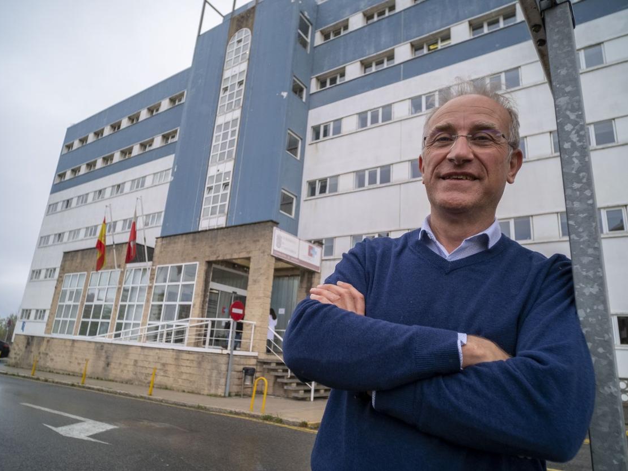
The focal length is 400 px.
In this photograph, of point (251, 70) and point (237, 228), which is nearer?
point (237, 228)

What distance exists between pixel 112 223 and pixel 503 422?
33.9m

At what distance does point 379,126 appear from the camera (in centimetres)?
1989

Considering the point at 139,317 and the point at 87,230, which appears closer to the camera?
the point at 139,317

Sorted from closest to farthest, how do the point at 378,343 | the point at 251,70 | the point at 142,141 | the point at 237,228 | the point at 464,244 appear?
the point at 378,343 → the point at 464,244 → the point at 237,228 → the point at 251,70 → the point at 142,141

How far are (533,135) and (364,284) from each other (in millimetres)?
16405

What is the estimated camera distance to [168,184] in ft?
90.1

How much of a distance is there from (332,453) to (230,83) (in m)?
24.3

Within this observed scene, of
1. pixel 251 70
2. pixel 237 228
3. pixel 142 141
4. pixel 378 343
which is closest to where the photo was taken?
pixel 378 343

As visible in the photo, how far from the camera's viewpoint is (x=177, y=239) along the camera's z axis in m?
20.1

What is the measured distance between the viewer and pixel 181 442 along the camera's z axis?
622cm

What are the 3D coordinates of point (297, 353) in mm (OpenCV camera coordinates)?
(-66, 474, 1601)

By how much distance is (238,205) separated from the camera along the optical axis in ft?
65.5

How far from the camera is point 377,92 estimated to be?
20653 mm

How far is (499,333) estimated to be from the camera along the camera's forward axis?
1484 millimetres

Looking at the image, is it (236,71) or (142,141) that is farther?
(142,141)

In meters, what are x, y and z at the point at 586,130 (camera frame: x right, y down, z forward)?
(0.92, -0.35, 1.35)

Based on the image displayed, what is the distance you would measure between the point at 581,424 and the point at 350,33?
24724mm

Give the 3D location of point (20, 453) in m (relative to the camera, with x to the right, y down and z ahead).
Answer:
(-3.82, 2.83, 5.15)

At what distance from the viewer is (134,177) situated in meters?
30.9

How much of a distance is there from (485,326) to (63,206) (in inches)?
1689

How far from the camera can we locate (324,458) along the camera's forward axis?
1.47 metres

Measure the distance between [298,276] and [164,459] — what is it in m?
15.4
